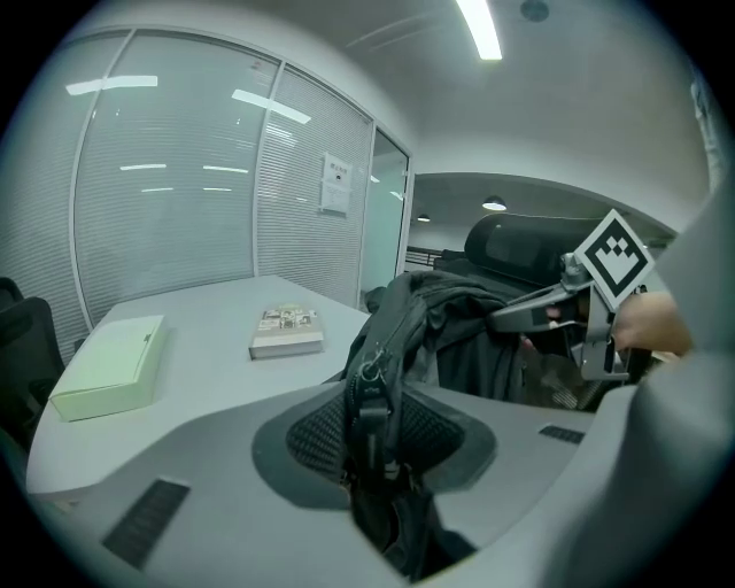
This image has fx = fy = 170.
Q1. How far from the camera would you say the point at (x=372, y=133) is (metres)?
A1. Roughly 1.44 m.

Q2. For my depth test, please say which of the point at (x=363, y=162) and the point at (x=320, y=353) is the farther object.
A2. The point at (x=363, y=162).

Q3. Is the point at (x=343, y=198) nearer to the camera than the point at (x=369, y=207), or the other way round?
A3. The point at (x=343, y=198).

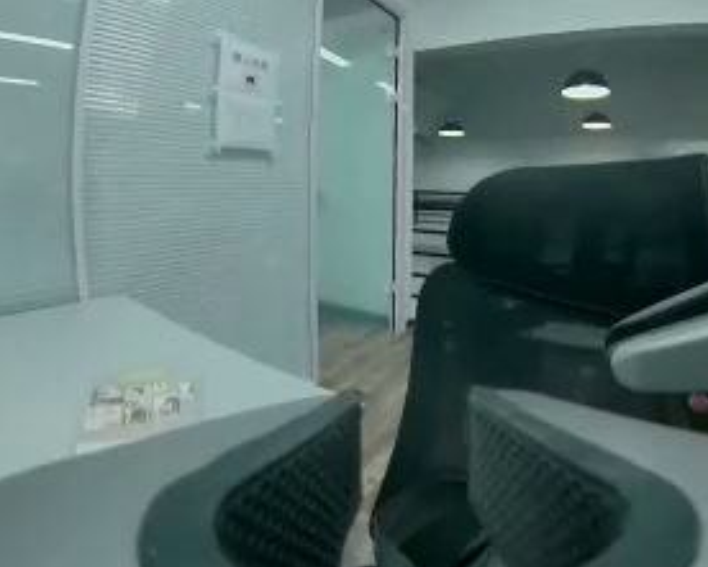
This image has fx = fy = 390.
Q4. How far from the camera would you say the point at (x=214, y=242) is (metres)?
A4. Roughly 1.52 m.

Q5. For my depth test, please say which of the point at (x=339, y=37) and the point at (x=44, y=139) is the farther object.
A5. The point at (x=339, y=37).

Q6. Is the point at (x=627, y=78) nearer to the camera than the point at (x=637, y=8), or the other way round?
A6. The point at (x=637, y=8).

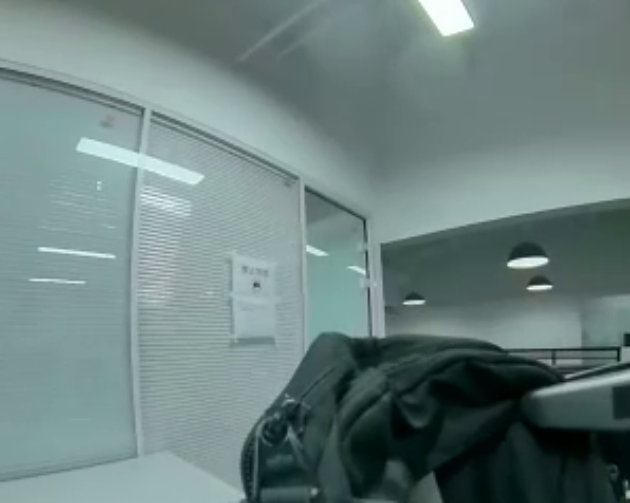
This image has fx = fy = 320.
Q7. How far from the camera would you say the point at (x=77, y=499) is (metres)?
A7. Roughly 0.59 m.

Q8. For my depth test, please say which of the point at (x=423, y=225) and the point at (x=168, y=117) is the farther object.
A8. The point at (x=423, y=225).

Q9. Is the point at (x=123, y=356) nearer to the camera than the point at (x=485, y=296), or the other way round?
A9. The point at (x=123, y=356).

